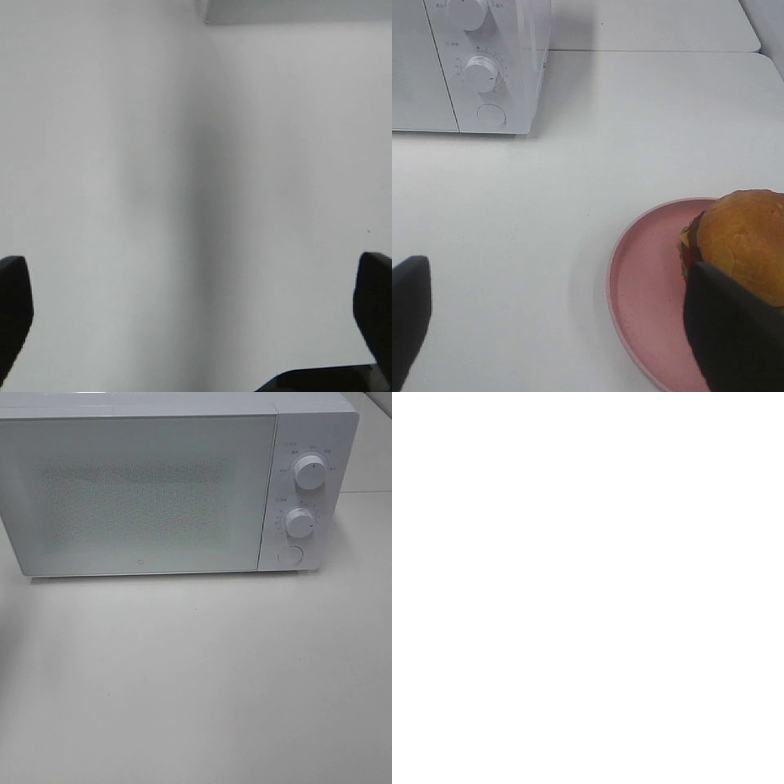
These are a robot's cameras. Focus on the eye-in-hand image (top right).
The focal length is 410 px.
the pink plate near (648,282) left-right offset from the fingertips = 8.3 centimeters to the right
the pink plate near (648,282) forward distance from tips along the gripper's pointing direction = 21.3 centimeters
